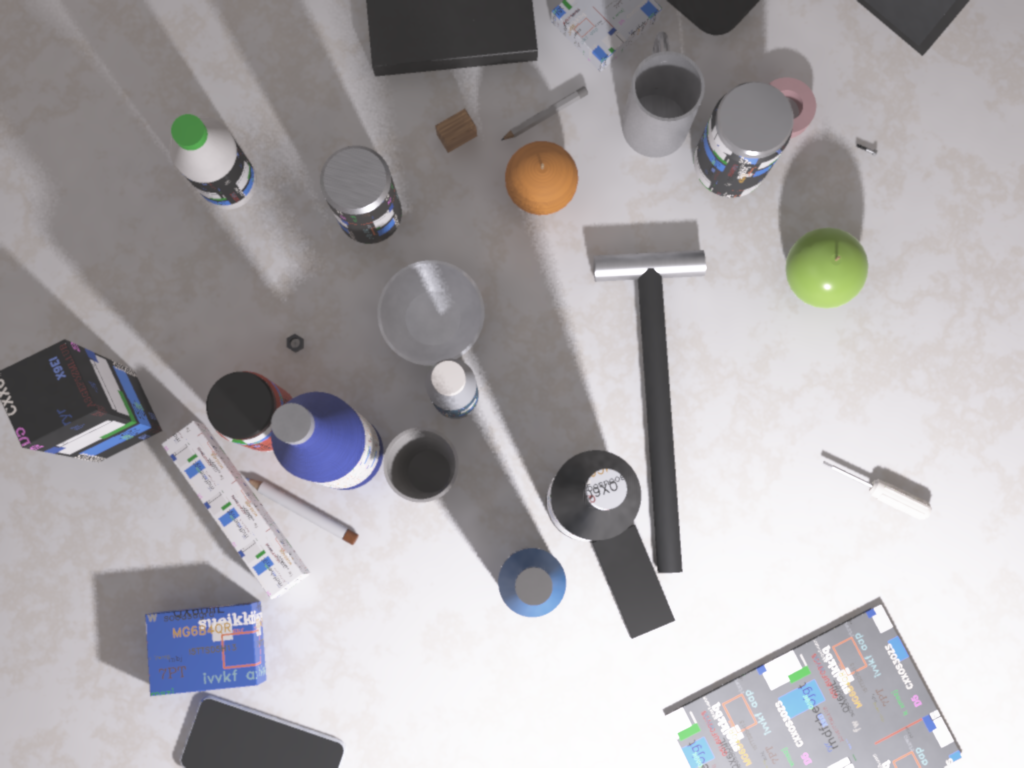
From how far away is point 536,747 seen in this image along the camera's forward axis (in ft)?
3.885

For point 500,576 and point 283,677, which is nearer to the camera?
point 500,576

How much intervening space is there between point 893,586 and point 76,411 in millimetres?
783

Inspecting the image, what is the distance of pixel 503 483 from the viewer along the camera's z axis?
1.217 metres

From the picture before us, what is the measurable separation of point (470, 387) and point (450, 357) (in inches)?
3.68

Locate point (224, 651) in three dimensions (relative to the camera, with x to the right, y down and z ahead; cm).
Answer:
(-27.1, 25.2, 115.2)

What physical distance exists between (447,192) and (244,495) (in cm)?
36.8

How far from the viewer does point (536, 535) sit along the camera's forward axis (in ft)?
3.971

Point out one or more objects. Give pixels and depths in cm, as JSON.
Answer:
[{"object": "jar", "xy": [245, 408], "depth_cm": 109.9}, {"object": "mug", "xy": [664, 97], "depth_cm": 126.4}]

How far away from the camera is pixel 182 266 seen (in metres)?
1.246

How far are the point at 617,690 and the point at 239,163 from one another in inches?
24.74

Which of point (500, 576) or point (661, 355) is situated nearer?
point (500, 576)

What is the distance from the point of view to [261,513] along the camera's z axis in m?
1.177

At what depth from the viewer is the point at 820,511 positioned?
1.213 metres

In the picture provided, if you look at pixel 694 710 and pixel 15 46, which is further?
pixel 15 46

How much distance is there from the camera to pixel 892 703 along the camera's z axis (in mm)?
1179

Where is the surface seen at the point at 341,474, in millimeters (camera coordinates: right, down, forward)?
(-146, 77, 1046)

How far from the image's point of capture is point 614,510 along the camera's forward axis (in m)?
0.982
